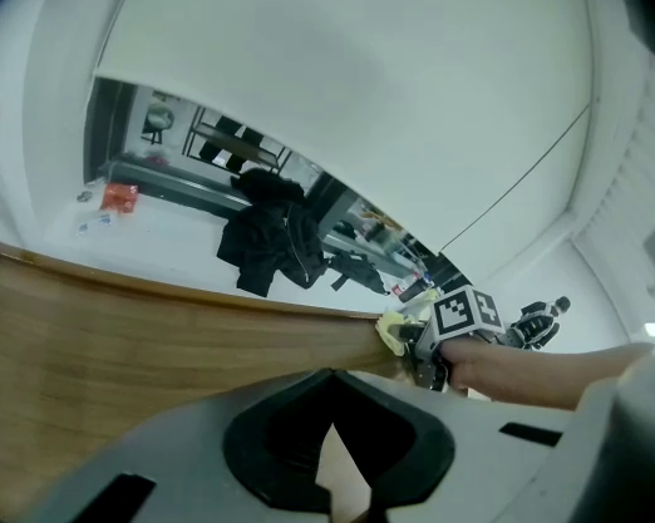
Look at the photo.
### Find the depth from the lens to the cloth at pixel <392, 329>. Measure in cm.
approximately 33.8 cm

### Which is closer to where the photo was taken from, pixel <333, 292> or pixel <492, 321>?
pixel <492, 321>

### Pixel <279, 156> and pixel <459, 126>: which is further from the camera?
pixel <279, 156>

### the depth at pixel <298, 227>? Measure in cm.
approximately 70.4 cm

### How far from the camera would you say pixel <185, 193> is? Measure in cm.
approximately 57.0 cm

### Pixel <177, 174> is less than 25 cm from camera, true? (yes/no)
no

